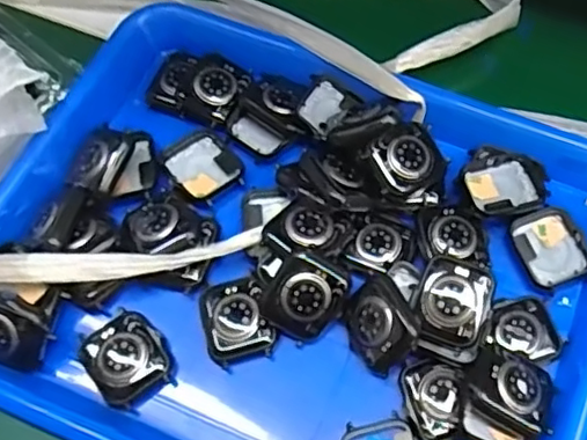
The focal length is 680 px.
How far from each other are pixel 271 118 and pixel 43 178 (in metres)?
0.13

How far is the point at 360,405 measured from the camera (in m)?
0.34

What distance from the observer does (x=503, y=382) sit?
0.31 meters

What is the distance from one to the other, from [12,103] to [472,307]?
0.877 ft

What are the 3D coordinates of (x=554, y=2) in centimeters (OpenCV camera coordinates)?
(46.1, -38.5, 115.5)

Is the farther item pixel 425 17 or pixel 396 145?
pixel 425 17

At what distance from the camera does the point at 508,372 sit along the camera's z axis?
312 millimetres

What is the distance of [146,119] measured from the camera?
0.43m

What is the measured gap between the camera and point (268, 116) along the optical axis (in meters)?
0.41

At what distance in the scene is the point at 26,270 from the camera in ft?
1.22

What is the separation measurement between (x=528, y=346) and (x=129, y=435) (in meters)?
0.21

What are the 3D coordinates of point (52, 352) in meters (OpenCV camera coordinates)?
(-0.123, 0.069, 0.376)

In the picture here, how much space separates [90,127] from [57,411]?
0.533ft

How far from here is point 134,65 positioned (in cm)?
43.9

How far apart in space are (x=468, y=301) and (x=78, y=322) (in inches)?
8.07

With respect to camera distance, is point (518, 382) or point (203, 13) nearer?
point (518, 382)

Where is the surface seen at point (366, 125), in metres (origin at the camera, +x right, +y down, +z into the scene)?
(0.041, -0.052, 0.375)

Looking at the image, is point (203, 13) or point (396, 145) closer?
point (396, 145)

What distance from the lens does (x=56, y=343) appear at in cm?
37.6

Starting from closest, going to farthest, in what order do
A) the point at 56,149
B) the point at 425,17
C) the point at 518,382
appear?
1. the point at 518,382
2. the point at 56,149
3. the point at 425,17

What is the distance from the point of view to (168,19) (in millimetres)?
440

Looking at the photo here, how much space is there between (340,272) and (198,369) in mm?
92

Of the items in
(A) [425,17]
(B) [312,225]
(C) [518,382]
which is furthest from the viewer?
(A) [425,17]
